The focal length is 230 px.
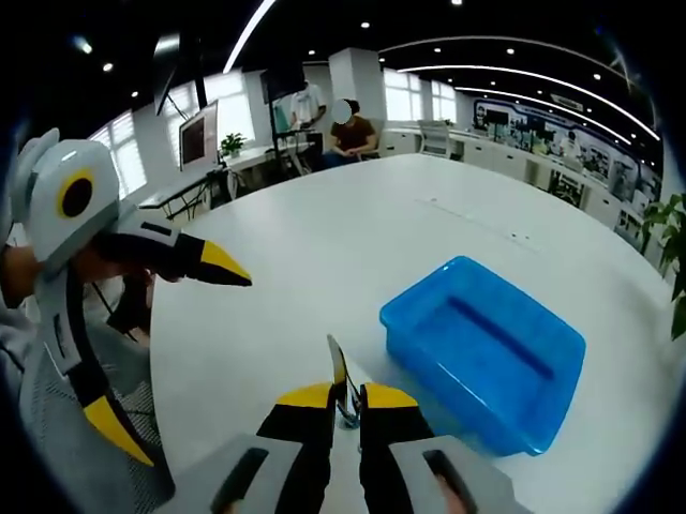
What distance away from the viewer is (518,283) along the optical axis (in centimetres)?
24.8

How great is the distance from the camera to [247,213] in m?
0.523

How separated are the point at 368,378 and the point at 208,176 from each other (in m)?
0.725

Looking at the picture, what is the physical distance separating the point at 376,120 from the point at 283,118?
2.845 feet

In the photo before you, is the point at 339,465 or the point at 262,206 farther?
the point at 262,206

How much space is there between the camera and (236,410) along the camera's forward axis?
6.27 inches

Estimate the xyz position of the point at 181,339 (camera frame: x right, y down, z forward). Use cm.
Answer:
(-21.0, 8.8, 22.4)

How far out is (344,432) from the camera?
0.478 ft

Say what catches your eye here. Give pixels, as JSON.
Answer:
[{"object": "tweezers", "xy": [340, 376]}]

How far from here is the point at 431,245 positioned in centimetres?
33.3

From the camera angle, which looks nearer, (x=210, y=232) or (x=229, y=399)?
(x=229, y=399)

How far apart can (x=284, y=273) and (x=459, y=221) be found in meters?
0.330

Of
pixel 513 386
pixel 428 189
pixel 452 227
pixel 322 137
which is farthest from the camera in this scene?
pixel 322 137

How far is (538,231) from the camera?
348 mm

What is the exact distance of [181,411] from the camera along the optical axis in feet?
0.490

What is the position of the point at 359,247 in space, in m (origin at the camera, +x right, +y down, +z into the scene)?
(0.020, -0.035, 0.346)

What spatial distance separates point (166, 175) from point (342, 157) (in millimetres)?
3157

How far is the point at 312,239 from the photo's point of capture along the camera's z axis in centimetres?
37.9
